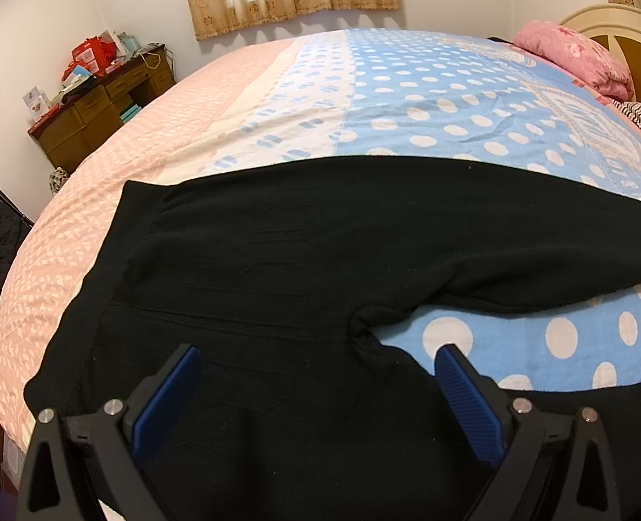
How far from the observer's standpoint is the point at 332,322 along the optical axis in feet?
0.483

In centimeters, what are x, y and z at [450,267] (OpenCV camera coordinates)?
(7.9, 0.4, 15.9)

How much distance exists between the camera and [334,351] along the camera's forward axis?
13.4 centimetres

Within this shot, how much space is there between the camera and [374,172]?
226 mm

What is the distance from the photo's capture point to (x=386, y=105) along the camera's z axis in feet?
1.088

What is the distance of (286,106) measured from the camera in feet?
1.212

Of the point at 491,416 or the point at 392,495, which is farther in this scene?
the point at 392,495

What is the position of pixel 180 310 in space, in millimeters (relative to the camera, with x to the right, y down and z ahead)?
(-88, 31, 159)

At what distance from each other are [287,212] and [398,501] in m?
0.195

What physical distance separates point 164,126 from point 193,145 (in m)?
0.191

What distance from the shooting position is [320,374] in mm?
129

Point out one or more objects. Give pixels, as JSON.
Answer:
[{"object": "wooden dresser", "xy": [96, 110]}]

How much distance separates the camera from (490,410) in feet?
0.206

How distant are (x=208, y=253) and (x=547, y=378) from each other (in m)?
0.239

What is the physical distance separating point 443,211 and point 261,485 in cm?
20.8

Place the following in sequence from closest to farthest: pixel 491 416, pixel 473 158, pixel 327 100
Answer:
pixel 491 416 < pixel 473 158 < pixel 327 100

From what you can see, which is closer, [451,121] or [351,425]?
[351,425]

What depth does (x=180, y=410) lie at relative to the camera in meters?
0.081
